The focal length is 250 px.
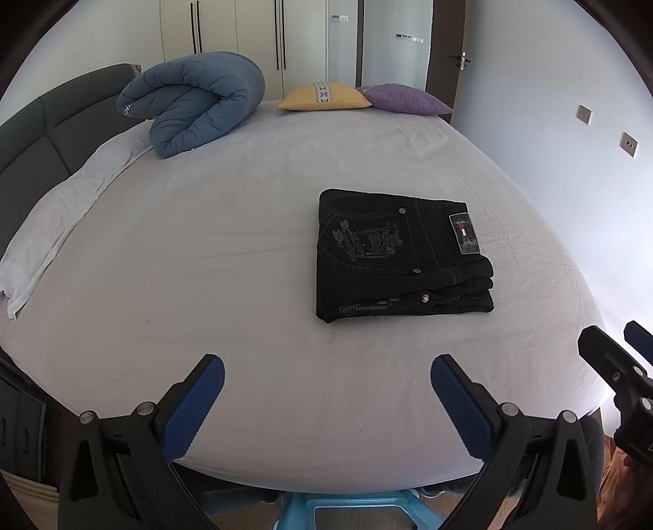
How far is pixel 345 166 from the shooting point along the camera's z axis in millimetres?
547

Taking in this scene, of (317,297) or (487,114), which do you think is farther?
(487,114)

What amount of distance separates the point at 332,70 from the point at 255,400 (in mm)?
2439

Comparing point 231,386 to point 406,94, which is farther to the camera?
point 406,94

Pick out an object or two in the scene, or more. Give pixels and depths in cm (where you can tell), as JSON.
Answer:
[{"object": "dark headboard", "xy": [37, 135]}, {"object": "rolled blue duvet", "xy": [192, 104], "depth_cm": 63.4}, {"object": "white bed sheet", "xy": [204, 265], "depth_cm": 36.5}, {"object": "purple cushion", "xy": [404, 99], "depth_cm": 80.0}, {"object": "yellow cushion", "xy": [325, 96], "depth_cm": 83.4}, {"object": "light blue stool", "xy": [347, 512]}]

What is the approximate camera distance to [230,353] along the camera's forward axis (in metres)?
0.275

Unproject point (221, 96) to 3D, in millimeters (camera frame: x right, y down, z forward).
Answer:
(-367, -668, 643)

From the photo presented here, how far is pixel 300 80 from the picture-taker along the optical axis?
148.8 centimetres

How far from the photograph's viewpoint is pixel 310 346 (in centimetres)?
28.1

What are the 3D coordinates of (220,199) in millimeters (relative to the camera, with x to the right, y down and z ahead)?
(-226, -183, 483)

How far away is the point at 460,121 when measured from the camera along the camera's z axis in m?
1.374

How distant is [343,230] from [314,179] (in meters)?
0.215

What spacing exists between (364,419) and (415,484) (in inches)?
3.77

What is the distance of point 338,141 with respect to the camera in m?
0.647

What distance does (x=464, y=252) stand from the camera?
0.338m

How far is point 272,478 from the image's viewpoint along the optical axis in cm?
18.8

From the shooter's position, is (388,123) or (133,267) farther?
(388,123)

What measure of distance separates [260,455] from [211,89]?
1.009 m
